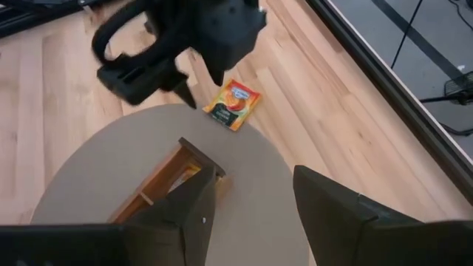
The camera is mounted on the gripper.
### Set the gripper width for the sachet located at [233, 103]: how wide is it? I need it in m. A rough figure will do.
0.06m.

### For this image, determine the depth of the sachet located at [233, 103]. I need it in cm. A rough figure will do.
38cm.

